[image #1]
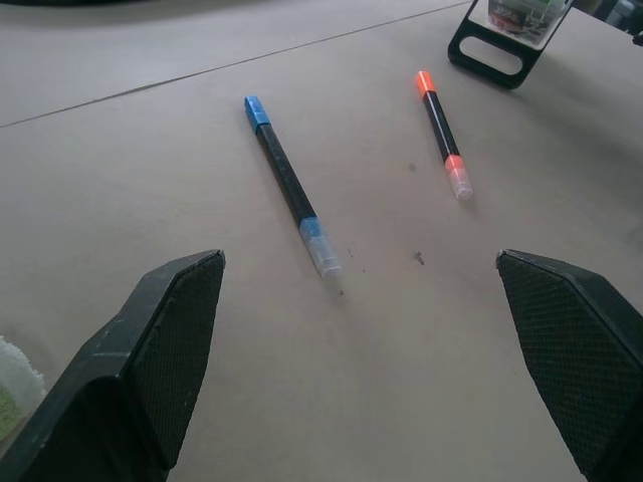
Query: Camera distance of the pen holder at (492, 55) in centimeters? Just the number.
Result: 39.3
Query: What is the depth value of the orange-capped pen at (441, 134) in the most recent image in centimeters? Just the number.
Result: 28.4
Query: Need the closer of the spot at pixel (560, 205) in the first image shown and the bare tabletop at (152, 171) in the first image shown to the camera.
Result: bare tabletop at (152, 171) in the first image shown
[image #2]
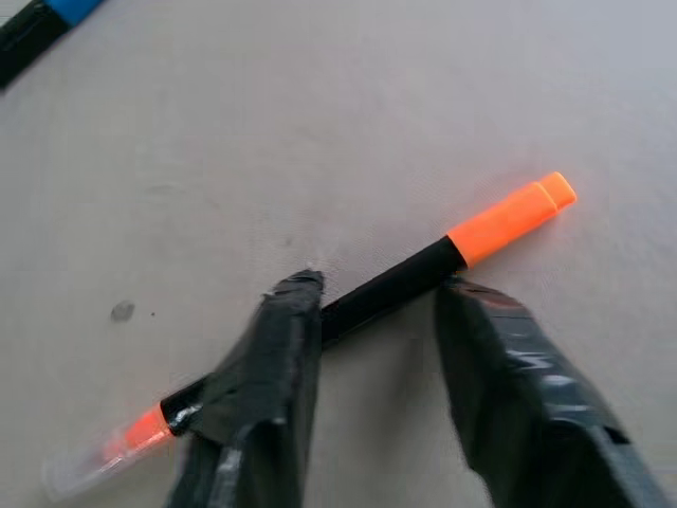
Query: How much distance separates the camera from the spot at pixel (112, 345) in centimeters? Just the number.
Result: 11.1
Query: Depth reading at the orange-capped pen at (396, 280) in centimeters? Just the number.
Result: 9.9
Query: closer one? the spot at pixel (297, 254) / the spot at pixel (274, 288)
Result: spot at pixel (274, 288)
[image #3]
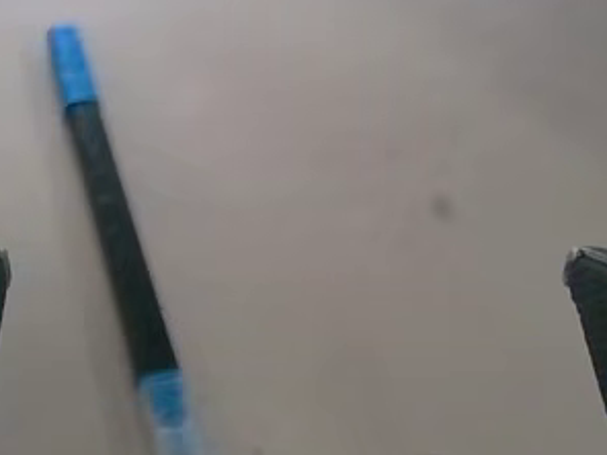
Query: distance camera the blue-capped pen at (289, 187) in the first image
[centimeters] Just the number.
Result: 21.7
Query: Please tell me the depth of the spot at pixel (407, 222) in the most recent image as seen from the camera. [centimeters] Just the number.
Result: 21.7
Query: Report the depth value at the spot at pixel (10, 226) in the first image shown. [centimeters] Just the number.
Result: 17.3
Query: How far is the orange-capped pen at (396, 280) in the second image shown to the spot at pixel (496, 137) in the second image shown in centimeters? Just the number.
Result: 4.9
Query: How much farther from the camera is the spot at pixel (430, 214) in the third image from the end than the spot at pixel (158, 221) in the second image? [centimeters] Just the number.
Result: 11.6
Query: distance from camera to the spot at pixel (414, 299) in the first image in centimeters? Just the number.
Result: 19.3
